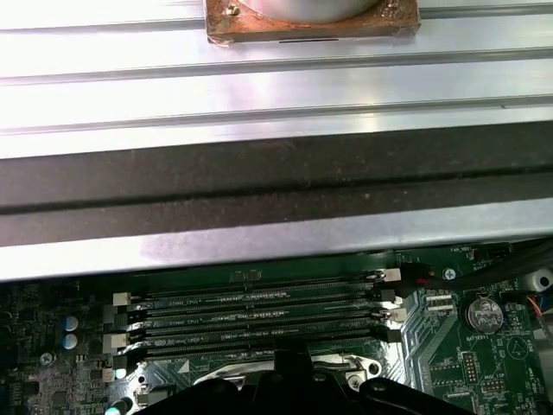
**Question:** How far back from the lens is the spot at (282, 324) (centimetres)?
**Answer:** 18.9

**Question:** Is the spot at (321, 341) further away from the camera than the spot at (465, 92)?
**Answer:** no

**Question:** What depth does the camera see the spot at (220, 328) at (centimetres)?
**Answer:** 18.8

